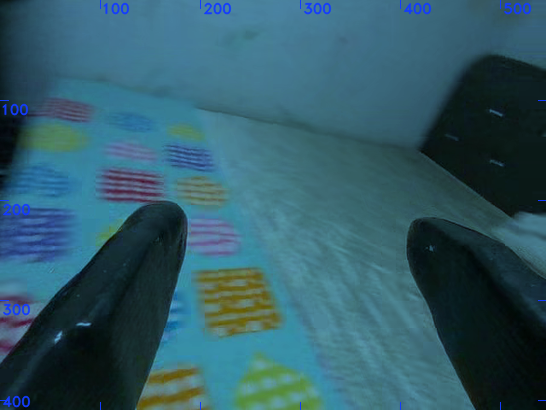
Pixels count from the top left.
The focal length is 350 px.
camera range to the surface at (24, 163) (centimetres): 70.4
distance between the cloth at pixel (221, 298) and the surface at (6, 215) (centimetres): 38.7
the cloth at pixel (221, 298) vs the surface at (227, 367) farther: cloth at pixel (221, 298)
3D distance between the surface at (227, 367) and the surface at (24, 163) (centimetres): 58.6
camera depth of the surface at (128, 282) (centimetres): 6.3
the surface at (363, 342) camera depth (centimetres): 61.9
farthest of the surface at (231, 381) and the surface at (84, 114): surface at (84, 114)
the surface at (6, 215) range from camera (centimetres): 57.9
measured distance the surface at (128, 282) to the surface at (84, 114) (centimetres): 105.2
